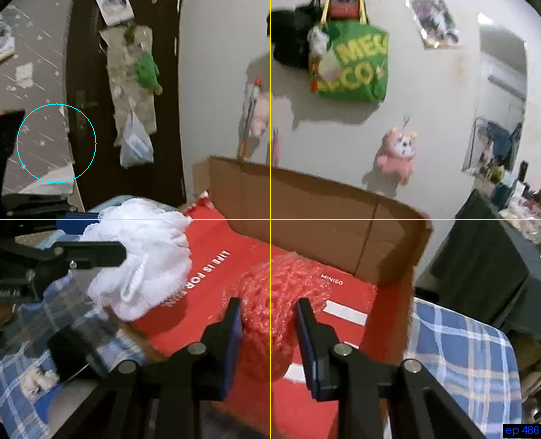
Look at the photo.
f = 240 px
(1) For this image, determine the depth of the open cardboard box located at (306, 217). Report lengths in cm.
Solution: 34.5
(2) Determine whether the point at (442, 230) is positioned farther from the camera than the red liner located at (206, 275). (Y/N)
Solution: Y
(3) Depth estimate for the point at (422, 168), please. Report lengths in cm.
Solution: 94.3
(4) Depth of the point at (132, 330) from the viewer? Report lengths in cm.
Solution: 21.1
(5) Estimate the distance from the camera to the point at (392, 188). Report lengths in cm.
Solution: 106.6
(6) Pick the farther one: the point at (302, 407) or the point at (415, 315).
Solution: point at (415, 315)
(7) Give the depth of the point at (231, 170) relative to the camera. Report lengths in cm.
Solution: 37.6
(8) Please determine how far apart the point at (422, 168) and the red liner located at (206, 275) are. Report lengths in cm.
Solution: 107.6
